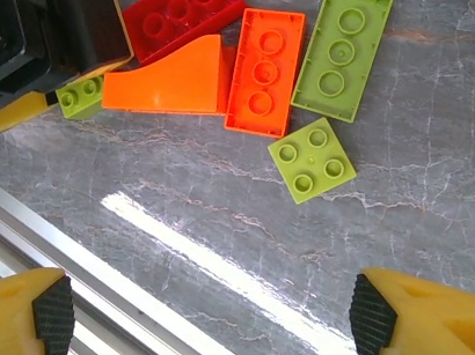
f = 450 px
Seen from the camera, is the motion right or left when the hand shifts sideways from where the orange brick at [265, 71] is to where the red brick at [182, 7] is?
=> Left.
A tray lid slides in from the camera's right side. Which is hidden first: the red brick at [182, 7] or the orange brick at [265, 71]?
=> The orange brick.
